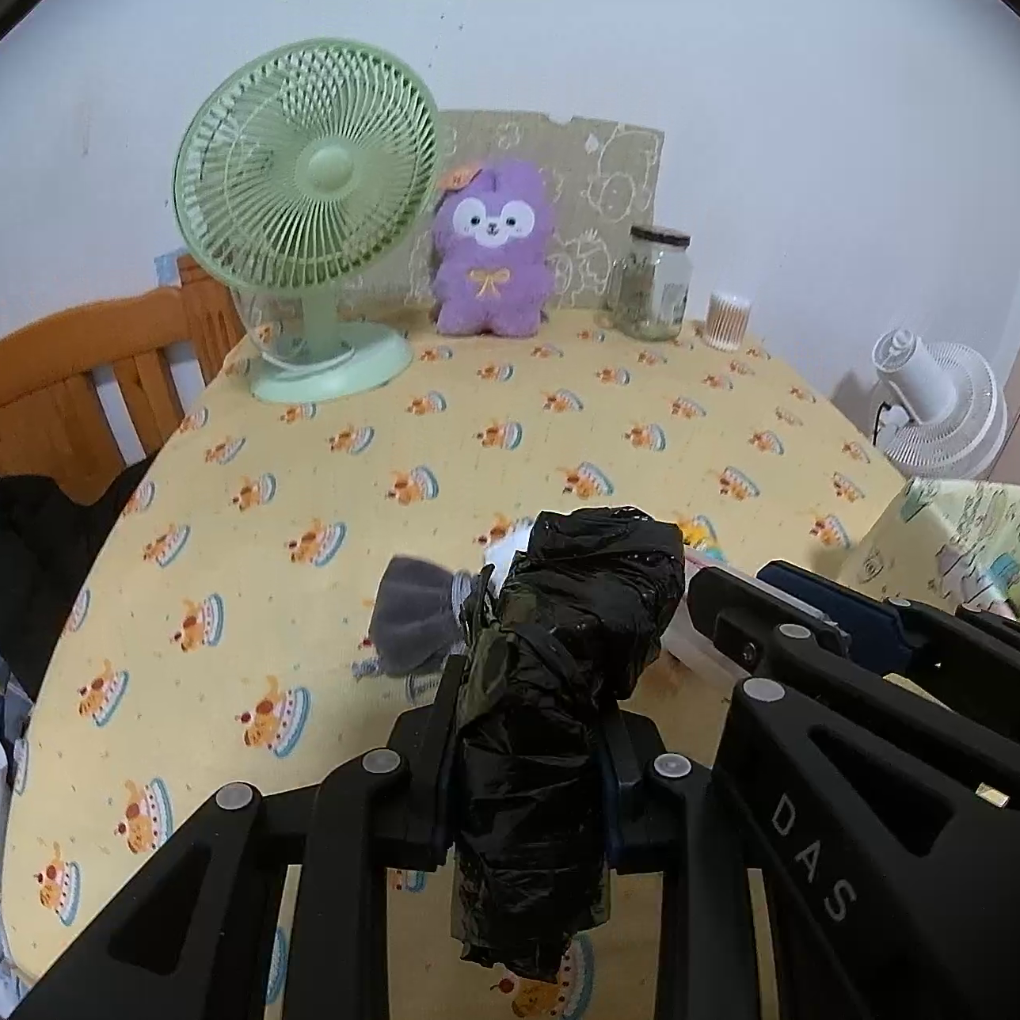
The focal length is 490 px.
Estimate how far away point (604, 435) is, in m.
0.381
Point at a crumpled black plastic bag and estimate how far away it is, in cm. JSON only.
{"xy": [563, 664], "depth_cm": 8.6}
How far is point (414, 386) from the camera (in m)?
0.430
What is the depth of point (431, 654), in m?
0.205
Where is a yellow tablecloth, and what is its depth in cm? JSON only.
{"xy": [356, 482], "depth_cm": 32.4}
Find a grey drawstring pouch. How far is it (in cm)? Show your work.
Pixel: (416, 617)
Endpoints: (405, 675), (430, 562)
Apparent size = √((430 − 405)² + (675 − 562)²) = 116 px
True size ≈ 5.2 cm
Distance = focal length × true size ÷ apparent size = 490 × 5.2 ÷ 116 = 22.0 cm
